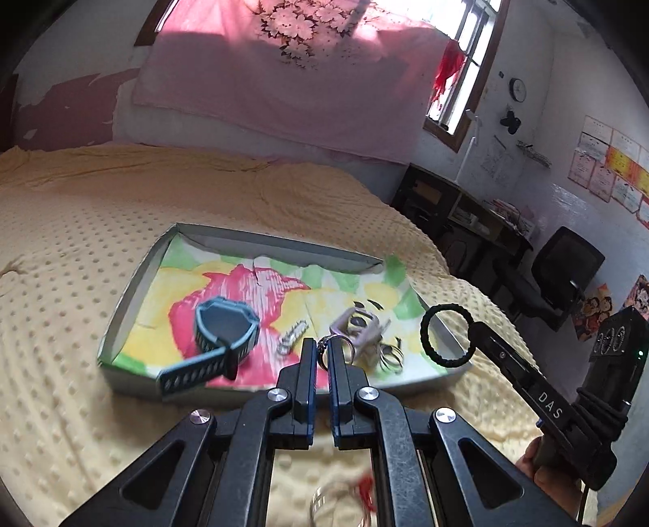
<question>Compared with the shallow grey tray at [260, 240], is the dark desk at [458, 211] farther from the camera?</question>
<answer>Yes.</answer>
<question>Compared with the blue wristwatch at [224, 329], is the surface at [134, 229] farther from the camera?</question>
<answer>Yes.</answer>
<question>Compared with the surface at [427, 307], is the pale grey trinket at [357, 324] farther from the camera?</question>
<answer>No.</answer>
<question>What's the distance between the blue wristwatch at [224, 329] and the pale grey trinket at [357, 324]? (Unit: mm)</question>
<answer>Approximately 126mm.</answer>
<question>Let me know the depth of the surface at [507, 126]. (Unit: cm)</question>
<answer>Approximately 110.7cm.</answer>
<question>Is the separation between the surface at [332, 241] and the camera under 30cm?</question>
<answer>No.</answer>
